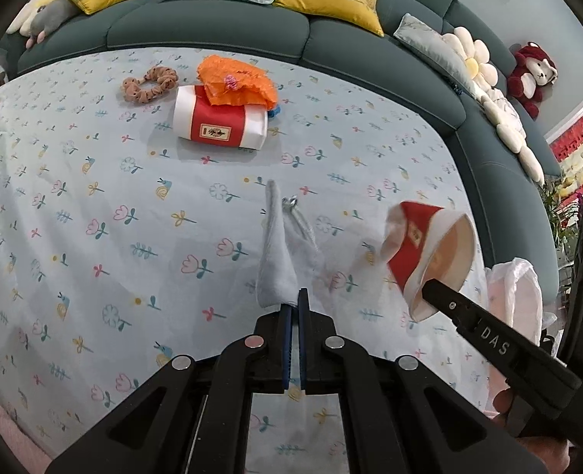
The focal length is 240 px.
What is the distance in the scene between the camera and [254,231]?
0.190 meters

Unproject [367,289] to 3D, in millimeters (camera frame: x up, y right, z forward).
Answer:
(-47, 67, 199)

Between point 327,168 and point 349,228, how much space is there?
0.225 feet

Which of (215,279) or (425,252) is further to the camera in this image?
(215,279)

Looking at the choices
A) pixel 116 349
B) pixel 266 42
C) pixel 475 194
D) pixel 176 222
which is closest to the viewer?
pixel 116 349

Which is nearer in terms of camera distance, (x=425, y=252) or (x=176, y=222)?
(x=425, y=252)

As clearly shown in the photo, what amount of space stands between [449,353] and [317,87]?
15.32 inches

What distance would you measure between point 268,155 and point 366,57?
66.0 cm

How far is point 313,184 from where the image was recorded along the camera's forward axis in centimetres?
22.4

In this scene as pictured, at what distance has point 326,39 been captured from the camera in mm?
545

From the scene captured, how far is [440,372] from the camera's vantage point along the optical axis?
7.35 inches

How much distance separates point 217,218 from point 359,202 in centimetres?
13.9

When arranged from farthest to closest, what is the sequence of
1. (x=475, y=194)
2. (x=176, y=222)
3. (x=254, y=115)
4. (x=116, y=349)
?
(x=475, y=194) → (x=254, y=115) → (x=176, y=222) → (x=116, y=349)

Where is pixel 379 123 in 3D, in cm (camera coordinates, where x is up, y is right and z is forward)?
(16.8, 13.0, 30.5)

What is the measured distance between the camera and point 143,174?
0.178 metres

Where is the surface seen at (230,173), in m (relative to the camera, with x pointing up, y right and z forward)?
(0.057, -0.055, 0.204)

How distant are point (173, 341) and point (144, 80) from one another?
310mm

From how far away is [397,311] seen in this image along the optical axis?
199mm

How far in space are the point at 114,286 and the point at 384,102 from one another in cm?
44.6

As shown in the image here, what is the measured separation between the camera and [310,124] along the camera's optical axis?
25.8 centimetres

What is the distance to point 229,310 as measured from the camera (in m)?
0.161

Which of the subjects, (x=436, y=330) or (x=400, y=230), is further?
(x=436, y=330)

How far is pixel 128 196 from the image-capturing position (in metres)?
0.167
